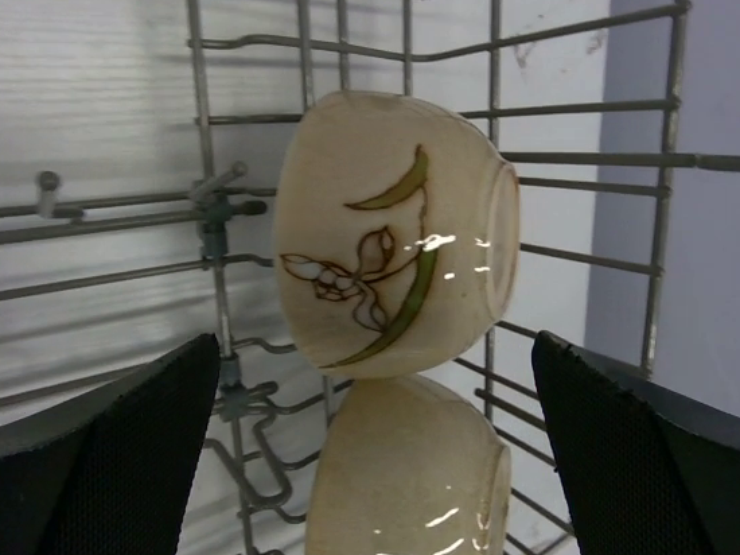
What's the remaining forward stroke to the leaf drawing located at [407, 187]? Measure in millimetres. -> 46 mm
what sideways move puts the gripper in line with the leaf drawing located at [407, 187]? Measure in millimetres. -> right: 10 mm
